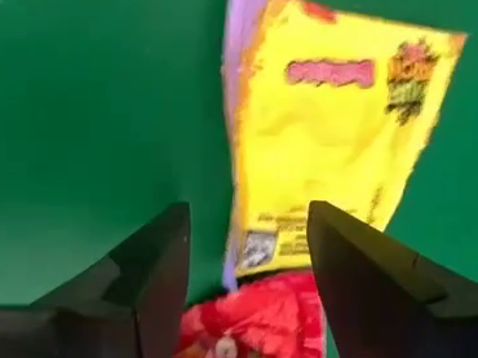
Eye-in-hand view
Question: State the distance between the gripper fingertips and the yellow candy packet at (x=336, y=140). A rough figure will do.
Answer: 32 mm

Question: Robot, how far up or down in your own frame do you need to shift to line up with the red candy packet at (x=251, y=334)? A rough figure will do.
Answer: down: 40 mm

